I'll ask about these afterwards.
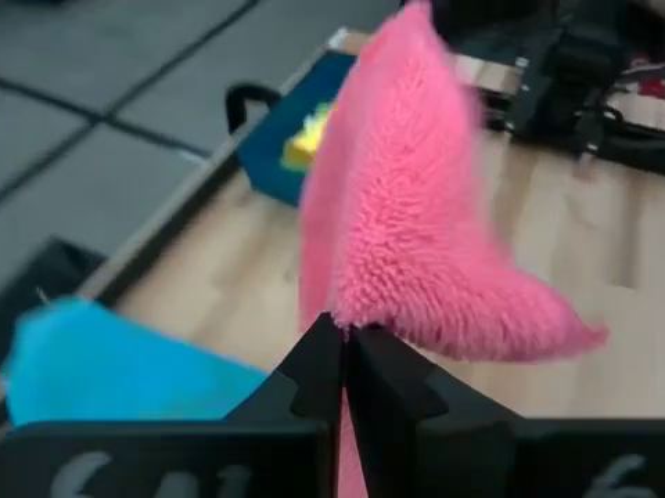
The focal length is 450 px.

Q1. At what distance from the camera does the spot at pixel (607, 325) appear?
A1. ~474 millimeters

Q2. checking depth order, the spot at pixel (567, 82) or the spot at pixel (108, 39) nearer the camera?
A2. the spot at pixel (567, 82)

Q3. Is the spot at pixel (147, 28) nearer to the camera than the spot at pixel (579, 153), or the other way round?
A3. the spot at pixel (579, 153)

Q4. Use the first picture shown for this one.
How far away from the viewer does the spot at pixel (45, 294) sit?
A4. ~757 millimeters

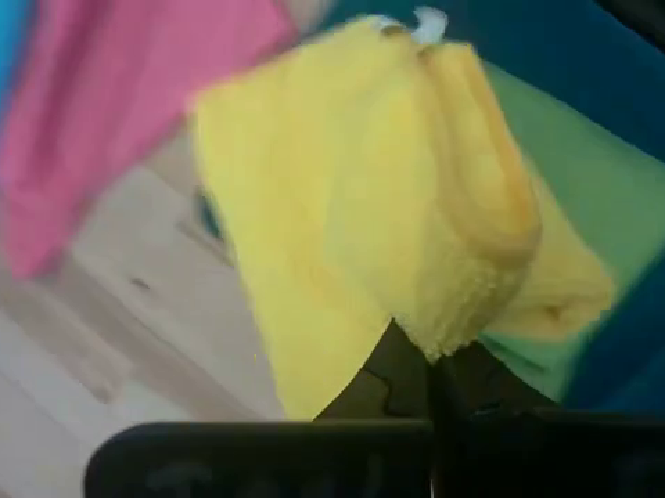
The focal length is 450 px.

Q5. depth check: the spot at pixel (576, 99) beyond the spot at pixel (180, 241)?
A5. no

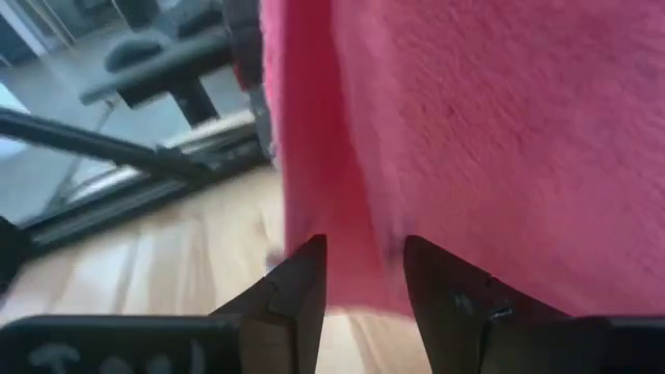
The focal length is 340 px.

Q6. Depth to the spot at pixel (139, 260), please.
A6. ~319 millimeters

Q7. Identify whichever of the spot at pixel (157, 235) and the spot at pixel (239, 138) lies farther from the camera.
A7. the spot at pixel (239, 138)

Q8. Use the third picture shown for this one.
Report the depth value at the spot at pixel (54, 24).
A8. ~3269 millimeters

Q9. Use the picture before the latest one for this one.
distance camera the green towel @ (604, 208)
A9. ~223 millimeters

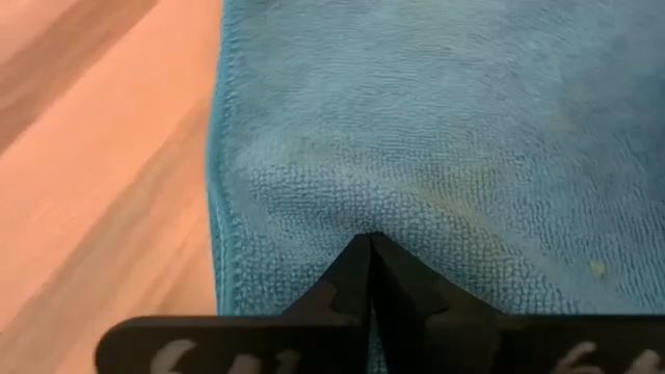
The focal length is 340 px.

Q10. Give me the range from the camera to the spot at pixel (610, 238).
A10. ~109 millimeters

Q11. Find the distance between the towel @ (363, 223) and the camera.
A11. ~106 millimeters

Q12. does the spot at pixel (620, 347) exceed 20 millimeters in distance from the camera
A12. yes

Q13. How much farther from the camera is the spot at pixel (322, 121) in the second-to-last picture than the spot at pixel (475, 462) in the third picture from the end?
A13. 53 millimeters

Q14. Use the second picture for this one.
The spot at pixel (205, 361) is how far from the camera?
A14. ~325 millimeters

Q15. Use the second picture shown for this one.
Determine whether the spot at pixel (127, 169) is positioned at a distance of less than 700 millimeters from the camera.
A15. yes

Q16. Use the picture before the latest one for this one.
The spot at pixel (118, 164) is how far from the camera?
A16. ~342 millimeters

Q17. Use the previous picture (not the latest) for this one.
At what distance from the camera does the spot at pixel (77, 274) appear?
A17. ~328 millimeters

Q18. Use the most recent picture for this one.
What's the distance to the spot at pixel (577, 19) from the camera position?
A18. ~134 millimeters

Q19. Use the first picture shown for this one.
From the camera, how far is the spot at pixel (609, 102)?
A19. ~714 millimeters

